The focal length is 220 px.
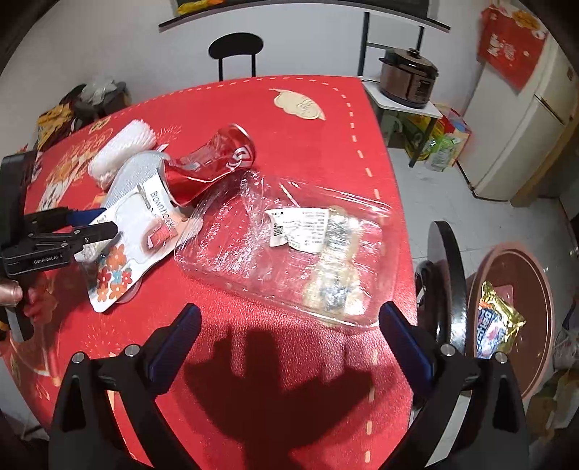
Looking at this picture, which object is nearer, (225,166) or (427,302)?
(427,302)

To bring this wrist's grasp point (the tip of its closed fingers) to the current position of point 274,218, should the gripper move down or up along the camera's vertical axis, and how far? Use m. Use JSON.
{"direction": "up", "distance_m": 0.057}

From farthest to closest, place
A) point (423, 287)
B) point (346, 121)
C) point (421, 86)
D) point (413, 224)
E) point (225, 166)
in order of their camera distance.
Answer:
point (413, 224)
point (421, 86)
point (346, 121)
point (225, 166)
point (423, 287)

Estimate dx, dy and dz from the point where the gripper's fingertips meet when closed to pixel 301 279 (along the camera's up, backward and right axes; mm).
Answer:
(4, -57, 11)

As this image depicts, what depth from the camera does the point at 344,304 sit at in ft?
0.57

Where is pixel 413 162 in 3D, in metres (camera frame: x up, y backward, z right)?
(0.486, -1.166, 0.776)

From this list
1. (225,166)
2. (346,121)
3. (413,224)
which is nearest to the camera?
(225,166)

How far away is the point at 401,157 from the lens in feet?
4.02

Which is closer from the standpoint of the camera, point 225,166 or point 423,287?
point 423,287

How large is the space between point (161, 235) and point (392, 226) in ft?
0.76

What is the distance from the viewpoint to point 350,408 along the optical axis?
0.13 meters

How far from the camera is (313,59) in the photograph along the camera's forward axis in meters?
0.92

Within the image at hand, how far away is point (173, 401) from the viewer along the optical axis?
14.1 cm

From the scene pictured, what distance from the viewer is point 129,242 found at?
0.645ft

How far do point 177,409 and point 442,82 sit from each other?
1797 millimetres

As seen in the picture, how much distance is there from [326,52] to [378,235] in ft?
4.03

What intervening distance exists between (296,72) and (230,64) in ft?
1.23

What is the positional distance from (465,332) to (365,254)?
4.44 inches

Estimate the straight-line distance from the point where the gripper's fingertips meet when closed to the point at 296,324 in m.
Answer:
0.05

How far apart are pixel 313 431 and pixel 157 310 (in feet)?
0.58

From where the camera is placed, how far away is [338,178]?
0.23 metres

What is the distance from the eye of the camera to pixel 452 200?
3.508ft

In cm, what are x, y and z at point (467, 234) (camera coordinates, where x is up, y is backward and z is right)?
(3.8, -96.8, 102.3)

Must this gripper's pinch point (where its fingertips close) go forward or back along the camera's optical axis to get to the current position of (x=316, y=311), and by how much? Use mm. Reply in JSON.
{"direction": "forward", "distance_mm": 44}

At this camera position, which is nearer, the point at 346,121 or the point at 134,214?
the point at 134,214

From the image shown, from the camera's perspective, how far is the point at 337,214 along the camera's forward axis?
21.2cm

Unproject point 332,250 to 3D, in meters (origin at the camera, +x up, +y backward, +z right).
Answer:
(-0.008, -0.196, 0.040)
